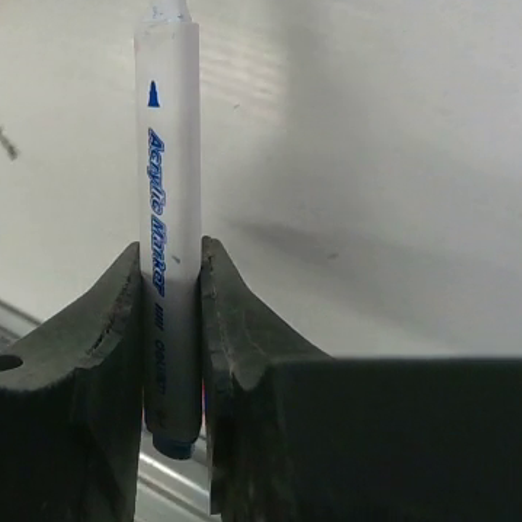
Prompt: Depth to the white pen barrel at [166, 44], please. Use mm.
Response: 105

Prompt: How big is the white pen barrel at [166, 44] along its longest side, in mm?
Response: 82

